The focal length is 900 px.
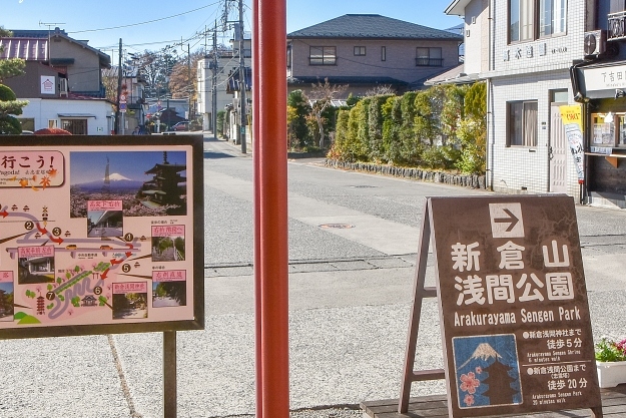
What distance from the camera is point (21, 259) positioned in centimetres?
334

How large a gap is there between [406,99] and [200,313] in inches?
1083

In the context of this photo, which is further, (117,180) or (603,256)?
(603,256)

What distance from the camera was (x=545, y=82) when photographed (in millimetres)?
21963

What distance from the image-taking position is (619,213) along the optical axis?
18.5m

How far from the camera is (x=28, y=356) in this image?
6.87 meters

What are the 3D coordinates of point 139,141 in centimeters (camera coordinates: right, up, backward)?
(-65, 25, -339)

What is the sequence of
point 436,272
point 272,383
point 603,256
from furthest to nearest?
point 603,256 → point 436,272 → point 272,383

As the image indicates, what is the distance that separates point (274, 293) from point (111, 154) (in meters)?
0.81

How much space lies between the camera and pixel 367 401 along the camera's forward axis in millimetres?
5512

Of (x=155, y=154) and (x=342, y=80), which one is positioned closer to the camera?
(x=155, y=154)

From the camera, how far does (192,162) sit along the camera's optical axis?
345cm

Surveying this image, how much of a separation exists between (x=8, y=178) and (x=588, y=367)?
9.93 ft

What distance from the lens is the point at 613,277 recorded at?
10.4 meters

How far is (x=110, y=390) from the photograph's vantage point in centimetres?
605

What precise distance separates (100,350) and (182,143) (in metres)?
4.10

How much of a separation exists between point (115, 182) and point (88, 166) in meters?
0.12

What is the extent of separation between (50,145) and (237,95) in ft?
212

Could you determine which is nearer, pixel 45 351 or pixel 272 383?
pixel 272 383

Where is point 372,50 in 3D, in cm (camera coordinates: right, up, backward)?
(340, 915, -5285)

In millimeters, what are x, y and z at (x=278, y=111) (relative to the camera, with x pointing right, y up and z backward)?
(-123, 350, -3270)

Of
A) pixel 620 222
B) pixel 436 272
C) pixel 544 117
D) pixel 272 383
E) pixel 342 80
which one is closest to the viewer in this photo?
pixel 272 383

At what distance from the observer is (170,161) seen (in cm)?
345
